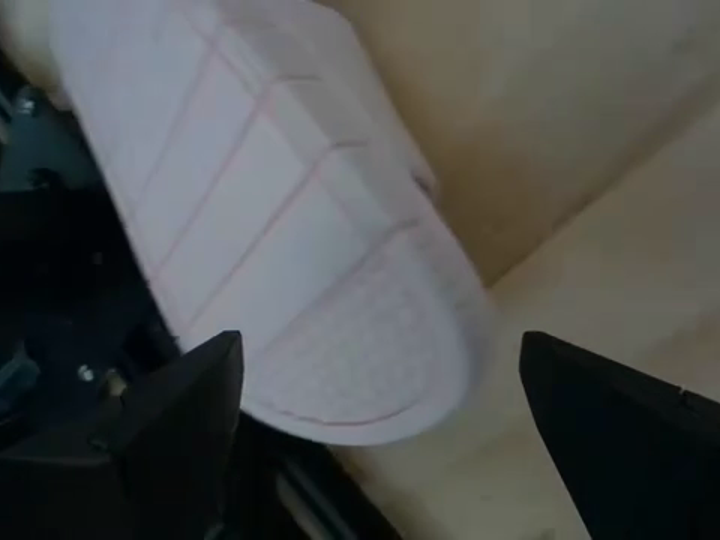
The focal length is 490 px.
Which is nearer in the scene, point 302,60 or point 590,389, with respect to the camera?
point 590,389

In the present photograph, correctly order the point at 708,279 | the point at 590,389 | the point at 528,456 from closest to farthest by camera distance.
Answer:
the point at 590,389 → the point at 708,279 → the point at 528,456

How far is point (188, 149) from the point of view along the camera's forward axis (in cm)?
15.3

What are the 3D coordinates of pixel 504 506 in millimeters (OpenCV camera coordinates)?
(64, 105, 217)

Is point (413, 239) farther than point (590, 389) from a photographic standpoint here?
Yes

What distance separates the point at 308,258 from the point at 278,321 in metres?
0.03

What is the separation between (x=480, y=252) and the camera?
0.19m

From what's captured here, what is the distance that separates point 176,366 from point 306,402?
7.4 centimetres

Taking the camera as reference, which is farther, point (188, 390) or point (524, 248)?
point (524, 248)

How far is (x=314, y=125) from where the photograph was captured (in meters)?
0.12

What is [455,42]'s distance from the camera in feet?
0.56

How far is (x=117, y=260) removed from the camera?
0.26m

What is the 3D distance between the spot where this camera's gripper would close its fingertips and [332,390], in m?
0.04

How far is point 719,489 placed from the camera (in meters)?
0.06

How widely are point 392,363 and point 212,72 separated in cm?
9.8

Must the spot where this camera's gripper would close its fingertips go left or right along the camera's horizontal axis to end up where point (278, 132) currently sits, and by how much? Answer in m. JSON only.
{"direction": "left", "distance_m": 0.027}

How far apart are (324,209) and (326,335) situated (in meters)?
0.04

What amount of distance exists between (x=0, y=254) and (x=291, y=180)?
15.5cm

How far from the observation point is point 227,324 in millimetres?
162

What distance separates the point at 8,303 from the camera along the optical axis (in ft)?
0.69

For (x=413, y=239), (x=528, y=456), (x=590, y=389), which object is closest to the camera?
(x=590, y=389)

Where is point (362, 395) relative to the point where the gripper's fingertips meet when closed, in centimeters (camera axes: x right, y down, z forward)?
(-0.5, 1.6, 3.0)

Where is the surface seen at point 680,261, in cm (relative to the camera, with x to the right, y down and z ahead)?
(10.3, -0.3, 15.9)

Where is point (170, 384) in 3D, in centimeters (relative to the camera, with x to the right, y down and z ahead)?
(-3.0, 1.8, 7.6)

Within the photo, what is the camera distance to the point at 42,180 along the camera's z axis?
0.26m

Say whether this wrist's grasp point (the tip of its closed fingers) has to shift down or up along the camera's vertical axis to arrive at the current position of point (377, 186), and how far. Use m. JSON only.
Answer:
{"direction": "up", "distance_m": 0.041}

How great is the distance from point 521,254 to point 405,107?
0.07 meters
